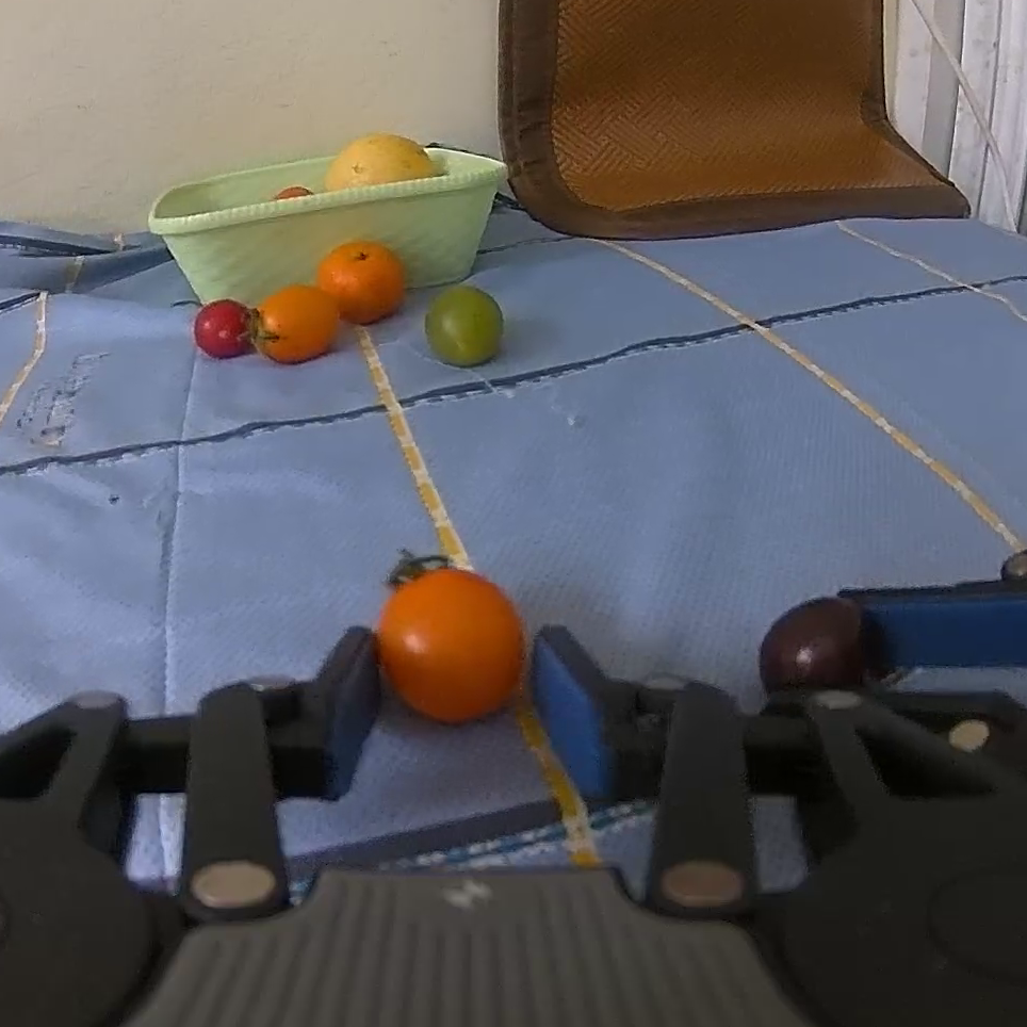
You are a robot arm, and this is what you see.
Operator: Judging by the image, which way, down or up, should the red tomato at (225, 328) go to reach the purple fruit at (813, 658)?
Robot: down
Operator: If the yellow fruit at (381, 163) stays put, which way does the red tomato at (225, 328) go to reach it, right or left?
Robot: right
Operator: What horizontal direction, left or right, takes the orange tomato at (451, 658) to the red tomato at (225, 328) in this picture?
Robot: left
